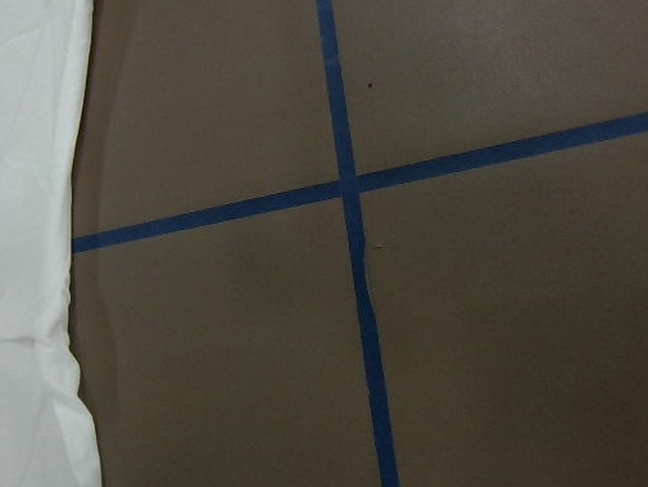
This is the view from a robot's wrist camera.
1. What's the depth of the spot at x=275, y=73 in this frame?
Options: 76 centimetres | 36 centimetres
36 centimetres
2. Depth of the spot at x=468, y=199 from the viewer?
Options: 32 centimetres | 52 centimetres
32 centimetres
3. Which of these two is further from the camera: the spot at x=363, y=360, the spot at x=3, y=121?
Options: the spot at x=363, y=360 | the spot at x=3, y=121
the spot at x=3, y=121
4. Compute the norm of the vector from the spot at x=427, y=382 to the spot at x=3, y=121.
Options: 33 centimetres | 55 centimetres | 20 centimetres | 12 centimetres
33 centimetres
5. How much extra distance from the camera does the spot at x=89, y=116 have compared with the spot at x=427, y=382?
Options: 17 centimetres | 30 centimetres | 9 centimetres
9 centimetres
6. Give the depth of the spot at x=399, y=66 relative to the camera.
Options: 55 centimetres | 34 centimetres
34 centimetres
